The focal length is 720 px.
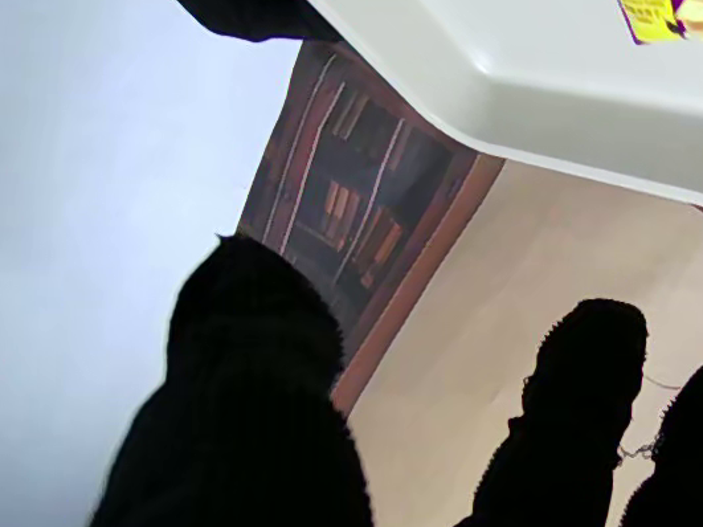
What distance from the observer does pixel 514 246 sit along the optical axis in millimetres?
1055

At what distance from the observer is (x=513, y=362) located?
103.2cm

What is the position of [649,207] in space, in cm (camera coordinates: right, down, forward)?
(37.5, -7.6, 87.0)

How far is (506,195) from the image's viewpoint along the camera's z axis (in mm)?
1079

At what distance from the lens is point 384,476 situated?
124.8cm

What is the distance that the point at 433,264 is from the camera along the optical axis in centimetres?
120.2

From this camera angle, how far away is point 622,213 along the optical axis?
35.58 inches

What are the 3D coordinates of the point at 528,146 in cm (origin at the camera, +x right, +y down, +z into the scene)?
(10.1, -6.7, 40.7)

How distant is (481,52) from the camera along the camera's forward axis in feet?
1.37

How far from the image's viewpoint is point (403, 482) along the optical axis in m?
1.20

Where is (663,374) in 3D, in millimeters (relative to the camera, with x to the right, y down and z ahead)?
(381, 134, 826)

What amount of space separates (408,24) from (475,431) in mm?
791

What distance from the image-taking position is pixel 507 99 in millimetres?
425
